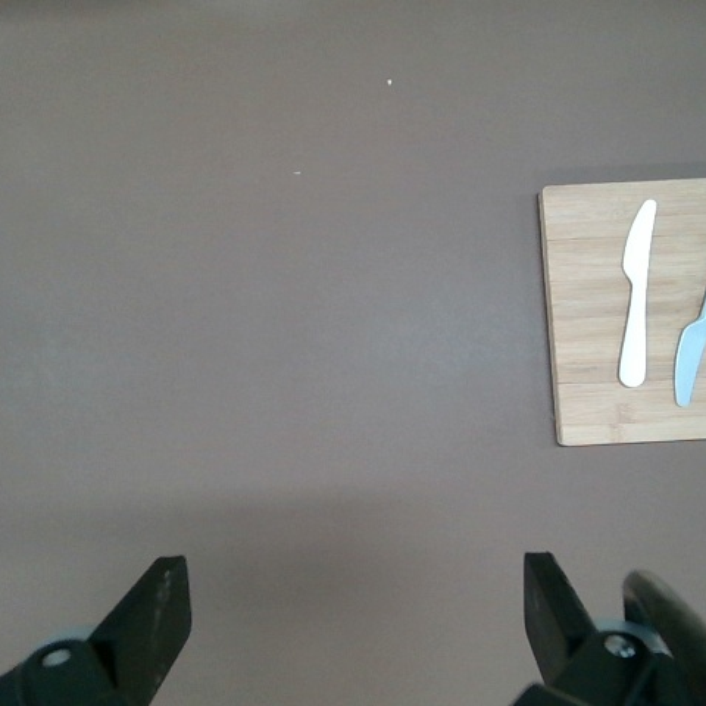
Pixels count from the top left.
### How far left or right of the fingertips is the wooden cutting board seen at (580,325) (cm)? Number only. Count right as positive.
18.2

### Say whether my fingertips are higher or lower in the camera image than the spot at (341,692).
Higher.

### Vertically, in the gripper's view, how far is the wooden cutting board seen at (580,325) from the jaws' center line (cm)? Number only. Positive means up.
4.6

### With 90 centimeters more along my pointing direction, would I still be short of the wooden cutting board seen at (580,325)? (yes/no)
No.

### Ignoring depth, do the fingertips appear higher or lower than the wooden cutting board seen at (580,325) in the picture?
Lower.

